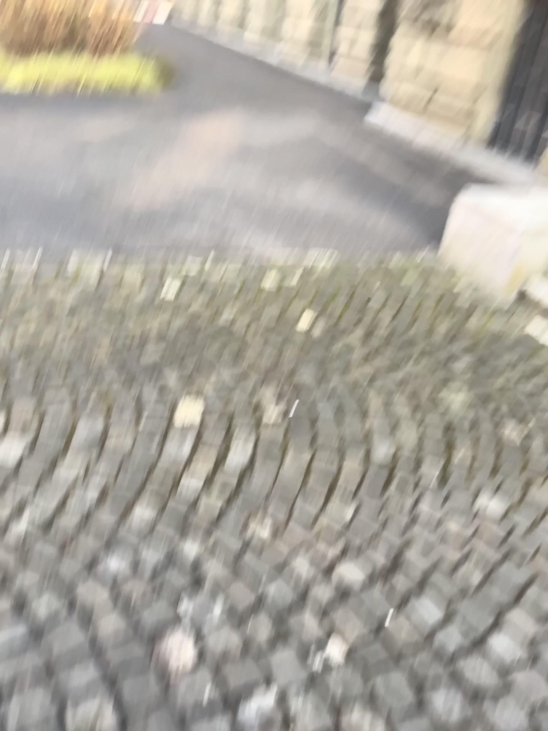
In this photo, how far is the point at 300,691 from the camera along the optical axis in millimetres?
1313

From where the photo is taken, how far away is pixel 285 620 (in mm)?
1479

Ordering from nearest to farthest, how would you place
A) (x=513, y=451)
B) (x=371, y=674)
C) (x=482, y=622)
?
(x=371, y=674) → (x=482, y=622) → (x=513, y=451)

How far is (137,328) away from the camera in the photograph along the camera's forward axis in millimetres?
2559

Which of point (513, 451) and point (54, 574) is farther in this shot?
point (513, 451)

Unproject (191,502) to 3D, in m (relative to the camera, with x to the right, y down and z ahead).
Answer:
(-0.24, 0.42, 1.75)

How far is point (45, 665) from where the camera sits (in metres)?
1.32

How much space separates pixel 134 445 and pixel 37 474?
0.97 feet

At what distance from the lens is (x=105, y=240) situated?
4125mm

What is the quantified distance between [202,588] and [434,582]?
2.05ft

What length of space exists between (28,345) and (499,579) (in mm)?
1833

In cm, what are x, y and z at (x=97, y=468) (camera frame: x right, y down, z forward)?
(-53, 34, 184)

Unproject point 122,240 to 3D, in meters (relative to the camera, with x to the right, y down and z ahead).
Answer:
(-1.04, -0.81, 4.18)

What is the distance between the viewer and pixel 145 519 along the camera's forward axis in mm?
1692

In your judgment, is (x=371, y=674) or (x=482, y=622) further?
(x=482, y=622)

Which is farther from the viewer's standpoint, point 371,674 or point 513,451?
point 513,451

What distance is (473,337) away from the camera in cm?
275

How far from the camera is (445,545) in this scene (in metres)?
1.74

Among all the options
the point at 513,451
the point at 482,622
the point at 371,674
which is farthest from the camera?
the point at 513,451

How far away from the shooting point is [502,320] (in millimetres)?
2775

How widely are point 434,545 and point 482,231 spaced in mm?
2090

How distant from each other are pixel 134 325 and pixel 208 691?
1.60m

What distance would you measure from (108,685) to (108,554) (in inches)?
14.2
